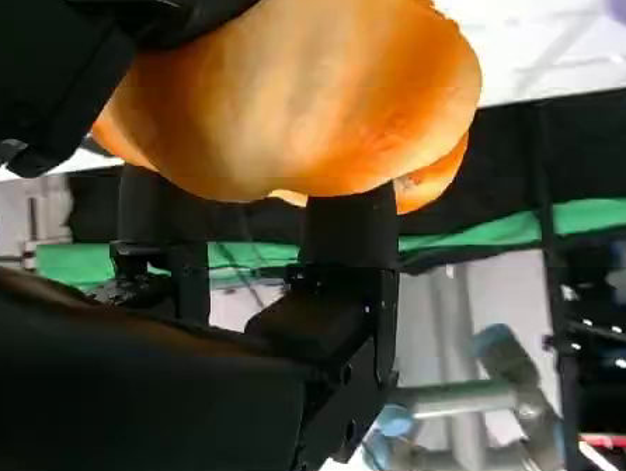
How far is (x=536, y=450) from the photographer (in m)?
1.565

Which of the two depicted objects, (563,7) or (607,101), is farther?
(607,101)

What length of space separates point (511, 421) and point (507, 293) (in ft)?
1.263

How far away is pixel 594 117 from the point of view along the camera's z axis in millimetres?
773

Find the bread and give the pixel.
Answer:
(299, 82)

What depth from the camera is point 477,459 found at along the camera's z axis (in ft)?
5.173

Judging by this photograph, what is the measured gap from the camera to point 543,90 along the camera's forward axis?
439 millimetres

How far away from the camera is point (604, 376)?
4860mm

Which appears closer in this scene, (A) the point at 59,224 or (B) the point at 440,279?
(A) the point at 59,224

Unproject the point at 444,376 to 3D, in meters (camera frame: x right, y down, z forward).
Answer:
(0.383, 0.411, 1.617)

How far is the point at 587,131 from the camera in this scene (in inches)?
30.39

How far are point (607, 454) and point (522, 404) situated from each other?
3.963m

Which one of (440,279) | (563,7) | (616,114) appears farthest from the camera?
(440,279)

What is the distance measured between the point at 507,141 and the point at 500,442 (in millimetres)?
1157

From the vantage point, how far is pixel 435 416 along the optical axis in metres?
1.277

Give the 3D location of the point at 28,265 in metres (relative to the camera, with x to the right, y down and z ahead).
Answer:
(-0.443, 0.046, 0.849)

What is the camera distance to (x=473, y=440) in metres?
1.575

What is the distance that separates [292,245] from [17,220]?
43.5cm
